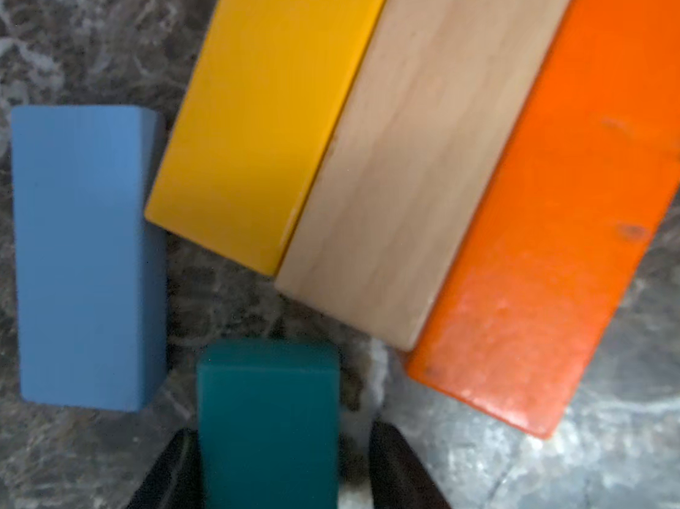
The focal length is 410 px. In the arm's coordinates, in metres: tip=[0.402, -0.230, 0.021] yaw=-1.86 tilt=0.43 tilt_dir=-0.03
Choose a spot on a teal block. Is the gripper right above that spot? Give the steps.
Teal block: at (269, 459)
Spot straight below the gripper: (279, 443)
Error right in the image ≈ 0.000 m
Error up in the image ≈ 0.003 m
Image right, in the arm's axes = (cos(yaw), sin(yaw)) = (cos(-1.86), sin(-1.86)) = (-0.285, -0.958)
Image up, in the arm's axes = (-sin(yaw), cos(yaw)) = (0.958, -0.285)
Move = error right × image right + error up × image up = 0.000 × (-0.285, -0.958) + 0.003 × (0.958, -0.285) = (0.003, -0.001) m
Goal = tip + move = (0.402, -0.230) + (0.003, -0.001) = (0.405, -0.231) m
Length of the move = √(0.003² + (-0.001)²) = 0.003 m
Lined up (within 0.02 m)? 0.003 < 0.02, so yes
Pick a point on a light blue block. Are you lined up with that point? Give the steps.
Light blue block: at (83, 256)
Spot straight below the gripper: (279, 443)
Error right in the image ≈ -0.039 m
Error up in the image ≈ 0.043 m
Image right, in the arm's axes = (cos(yaw), sin(yaw)) = (cos(-1.86), sin(-1.86)) = (-0.285, -0.958)
Image up, in the arm's axes = (-sin(yaw), cos(yaw)) = (0.958, -0.285)
Move = error right × image right + error up × image up = -0.039 × (-0.285, -0.958) + 0.043 × (0.958, -0.285) = (0.052, 0.025) m
Goal = tip + move = (0.402, -0.230) + (0.052, 0.025) = (0.454, -0.205) m
Length of the move = √(0.052² + 0.025²) = 0.058 m
Lined up (within 0.02 m)? 0.058 ≥ 0.02, so no
